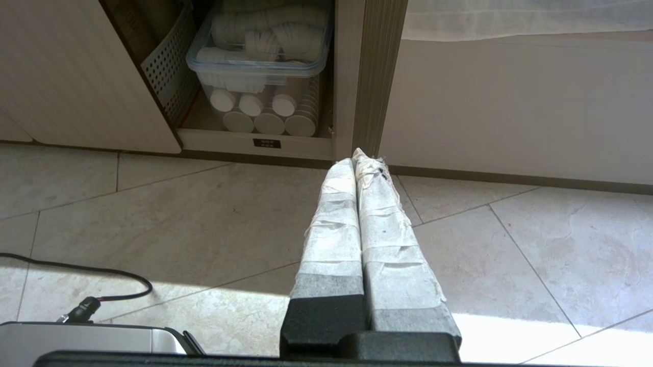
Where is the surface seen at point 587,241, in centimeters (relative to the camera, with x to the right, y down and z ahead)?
(64.2, 14.3, 79.8)

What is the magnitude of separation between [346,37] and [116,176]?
0.75m

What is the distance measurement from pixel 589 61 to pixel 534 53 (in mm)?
102

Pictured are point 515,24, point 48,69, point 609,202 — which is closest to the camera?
point 515,24

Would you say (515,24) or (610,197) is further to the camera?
(610,197)

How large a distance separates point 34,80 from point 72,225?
1.141 ft

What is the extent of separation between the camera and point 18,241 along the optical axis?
2.613 feet

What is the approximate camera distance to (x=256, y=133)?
2.745 ft

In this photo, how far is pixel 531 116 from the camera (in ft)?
2.27

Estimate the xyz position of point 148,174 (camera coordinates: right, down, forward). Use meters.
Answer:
(-0.495, -0.025, 0.913)

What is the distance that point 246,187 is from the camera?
88.9 cm

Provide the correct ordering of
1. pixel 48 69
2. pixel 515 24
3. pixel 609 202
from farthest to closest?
1. pixel 609 202
2. pixel 48 69
3. pixel 515 24

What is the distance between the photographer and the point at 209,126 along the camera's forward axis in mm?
894

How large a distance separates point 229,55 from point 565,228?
0.92 m

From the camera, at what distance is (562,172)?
2.719 ft

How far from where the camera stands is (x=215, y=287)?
2.409 feet

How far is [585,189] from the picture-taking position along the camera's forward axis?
0.88 meters

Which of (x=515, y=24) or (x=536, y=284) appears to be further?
(x=536, y=284)

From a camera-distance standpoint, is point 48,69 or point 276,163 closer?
point 48,69

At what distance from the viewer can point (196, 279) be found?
0.74 meters

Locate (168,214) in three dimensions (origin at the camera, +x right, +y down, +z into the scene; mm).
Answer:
(-405, 80, 840)

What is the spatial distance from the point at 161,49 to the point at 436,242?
0.81 metres

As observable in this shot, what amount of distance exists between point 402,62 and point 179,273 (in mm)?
661
